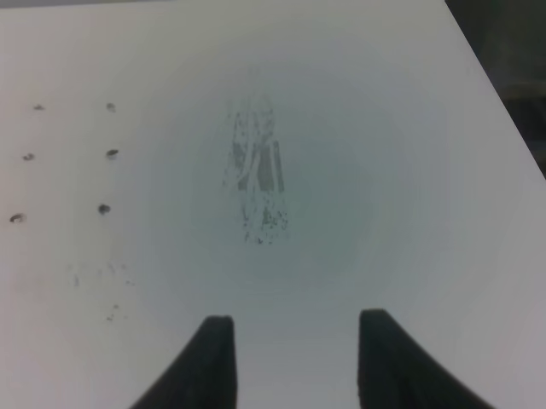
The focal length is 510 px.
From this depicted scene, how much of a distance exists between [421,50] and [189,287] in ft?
1.313

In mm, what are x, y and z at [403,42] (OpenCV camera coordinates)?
(158, -198, 617)

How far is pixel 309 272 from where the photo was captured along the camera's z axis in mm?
413

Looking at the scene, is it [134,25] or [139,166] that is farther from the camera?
[134,25]

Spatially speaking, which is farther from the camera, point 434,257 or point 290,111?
point 290,111

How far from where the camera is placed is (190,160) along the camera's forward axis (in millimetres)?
489

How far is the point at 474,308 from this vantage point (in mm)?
398

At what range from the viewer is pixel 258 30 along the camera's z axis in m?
0.629

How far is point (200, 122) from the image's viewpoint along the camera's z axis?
52.3 cm

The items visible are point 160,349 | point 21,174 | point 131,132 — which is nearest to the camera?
point 160,349

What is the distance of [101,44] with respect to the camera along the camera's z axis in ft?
1.982

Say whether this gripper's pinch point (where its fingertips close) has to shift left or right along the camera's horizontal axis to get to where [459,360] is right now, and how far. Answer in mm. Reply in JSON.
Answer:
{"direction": "right", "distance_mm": 131}

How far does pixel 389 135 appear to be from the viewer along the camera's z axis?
0.516 metres

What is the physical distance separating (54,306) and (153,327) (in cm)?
7.9

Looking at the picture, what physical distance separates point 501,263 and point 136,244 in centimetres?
30.0

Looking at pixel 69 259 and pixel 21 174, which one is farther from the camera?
pixel 21 174

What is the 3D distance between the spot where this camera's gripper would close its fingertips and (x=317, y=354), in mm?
264

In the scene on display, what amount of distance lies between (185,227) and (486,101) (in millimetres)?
347

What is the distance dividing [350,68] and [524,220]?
0.251 metres

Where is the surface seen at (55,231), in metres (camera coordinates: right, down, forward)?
(-0.182, 0.020, 0.436)

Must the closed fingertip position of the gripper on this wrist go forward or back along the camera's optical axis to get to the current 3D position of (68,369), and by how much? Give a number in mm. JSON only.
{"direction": "back", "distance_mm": 23}

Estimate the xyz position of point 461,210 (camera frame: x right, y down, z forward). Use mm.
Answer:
(168, 2, 457)

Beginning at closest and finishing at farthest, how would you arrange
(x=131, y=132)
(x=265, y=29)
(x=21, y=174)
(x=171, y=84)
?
1. (x=21, y=174)
2. (x=131, y=132)
3. (x=171, y=84)
4. (x=265, y=29)

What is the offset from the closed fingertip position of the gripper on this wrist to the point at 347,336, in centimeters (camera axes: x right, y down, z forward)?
(5.2, 6.4, 26.1)

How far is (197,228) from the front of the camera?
439mm

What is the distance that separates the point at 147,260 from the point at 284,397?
0.155 metres

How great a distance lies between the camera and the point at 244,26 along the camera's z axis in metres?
0.633
